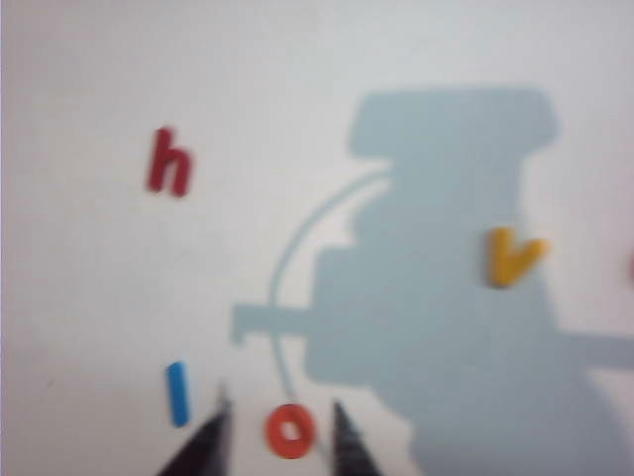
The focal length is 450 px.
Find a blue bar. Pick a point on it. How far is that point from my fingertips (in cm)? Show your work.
Where the fingertips would meet: pixel (280, 412), depth ≈ 9.6 cm
Blue bar: pixel (176, 384), depth ≈ 22.3 cm
Ahead = object depth − fingertip depth = 22.3 − 9.6 = 12.7 cm
Right of the fingertips ≈ -6.3 cm
Down from the fingertips ≈ 3.6 cm
Total distance = √(ahead² + right² + down²) = √(12.7² + (-6.3)² + 3.6²) = 14.6 cm
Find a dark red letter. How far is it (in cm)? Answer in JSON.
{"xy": [165, 154], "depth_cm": 21.9}
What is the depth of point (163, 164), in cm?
22.0
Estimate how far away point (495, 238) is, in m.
0.187
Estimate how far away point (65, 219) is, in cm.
23.8
